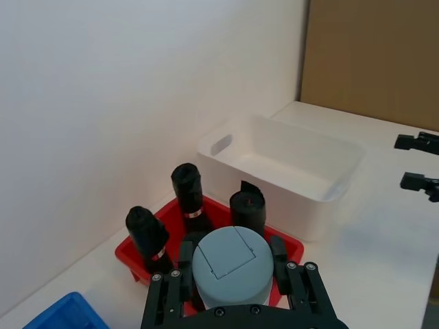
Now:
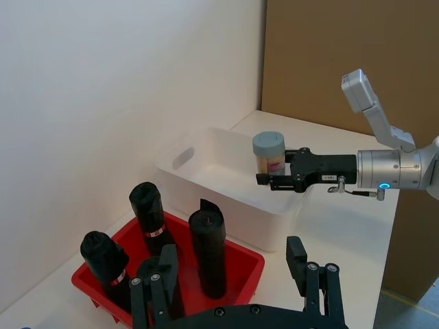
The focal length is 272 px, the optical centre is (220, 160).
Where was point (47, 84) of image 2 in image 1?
[99, 66]
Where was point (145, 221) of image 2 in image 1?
[184, 201]
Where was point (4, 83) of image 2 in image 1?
[62, 64]
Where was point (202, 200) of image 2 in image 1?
[242, 182]
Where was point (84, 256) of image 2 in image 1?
[128, 228]
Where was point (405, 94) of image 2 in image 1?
out of view
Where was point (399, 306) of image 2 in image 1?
out of view
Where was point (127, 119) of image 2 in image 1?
[169, 103]
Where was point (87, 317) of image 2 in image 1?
[128, 290]
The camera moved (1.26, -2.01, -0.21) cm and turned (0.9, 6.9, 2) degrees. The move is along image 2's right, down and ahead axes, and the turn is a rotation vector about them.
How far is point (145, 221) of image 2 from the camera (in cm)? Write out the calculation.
In image 1: (184, 201)
Lens distortion: small
Corrected for the turn = (184, 201) rotated by (-0.9, -6.9, -2) degrees = (151, 208)
Disparity in y = 208 - 221 = -13 px
Pixels from centre = 208 - 160 = 48 px
Depth = (focal length * move down - pixels from centre * move ahead) / disparity = (272 * (-2.01) - 48 * (-0.21)) / (-13) = (-546.72 - (-10.08)) / (-13) = -536.64 / (-13) = 41.3 cm
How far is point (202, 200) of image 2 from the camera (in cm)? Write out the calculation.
In image 1: (242, 182)
Lens distortion: small
Corrected for the turn = (242, 182) rotated by (-0.9, -6.9, -2) degrees = (210, 186)
Disparity in y = 186 - 200 = -14 px
Pixels from centre = 186 - 160 = 26 px
Depth = (focal length * move down - pixels from centre * move ahead) / disparity = (272 * (-2.01) - 26 * (-0.21)) / (-14) = (-546.72 - (-5.46)) / (-14) = -541.26 / (-14) = 38.7 cm
